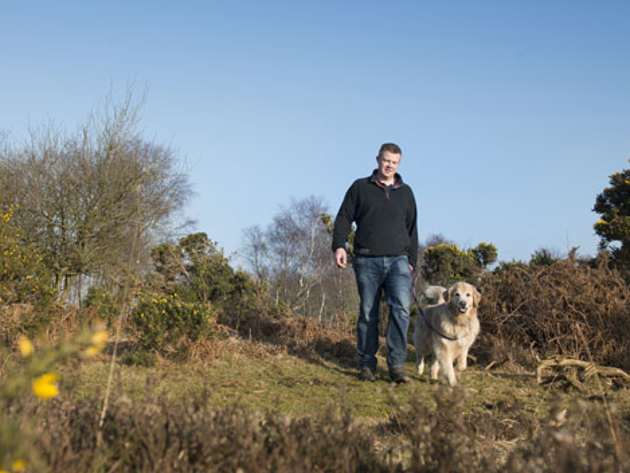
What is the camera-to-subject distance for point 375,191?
6275 millimetres

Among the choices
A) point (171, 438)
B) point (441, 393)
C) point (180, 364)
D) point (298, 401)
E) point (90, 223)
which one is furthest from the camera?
point (90, 223)

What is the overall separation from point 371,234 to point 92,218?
26.3 ft

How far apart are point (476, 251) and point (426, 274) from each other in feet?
4.92

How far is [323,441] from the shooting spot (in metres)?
2.50

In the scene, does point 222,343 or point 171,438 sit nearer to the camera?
point 171,438

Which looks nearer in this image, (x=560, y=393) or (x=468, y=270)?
(x=560, y=393)

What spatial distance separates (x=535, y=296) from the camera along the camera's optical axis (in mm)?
7251

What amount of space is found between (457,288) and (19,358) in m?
4.80

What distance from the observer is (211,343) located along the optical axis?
21.0ft

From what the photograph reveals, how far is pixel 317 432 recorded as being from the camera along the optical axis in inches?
104

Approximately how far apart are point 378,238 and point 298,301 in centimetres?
1212

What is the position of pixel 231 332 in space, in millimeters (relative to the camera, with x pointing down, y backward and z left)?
(1523, -8139, 1325)

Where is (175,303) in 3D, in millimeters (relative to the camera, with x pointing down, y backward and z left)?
(830, -6357, 1744)

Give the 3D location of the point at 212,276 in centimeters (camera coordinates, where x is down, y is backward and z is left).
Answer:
(74, -951, 190)

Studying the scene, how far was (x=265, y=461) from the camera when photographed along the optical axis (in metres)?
2.28

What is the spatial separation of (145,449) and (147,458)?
0.14 metres

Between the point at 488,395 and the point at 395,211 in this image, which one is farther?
the point at 395,211

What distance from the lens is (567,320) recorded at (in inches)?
270

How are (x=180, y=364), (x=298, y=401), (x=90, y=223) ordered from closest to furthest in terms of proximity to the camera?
(x=298, y=401)
(x=180, y=364)
(x=90, y=223)

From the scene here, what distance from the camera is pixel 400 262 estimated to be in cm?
614

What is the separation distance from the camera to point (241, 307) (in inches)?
351

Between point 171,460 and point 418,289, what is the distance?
20550mm
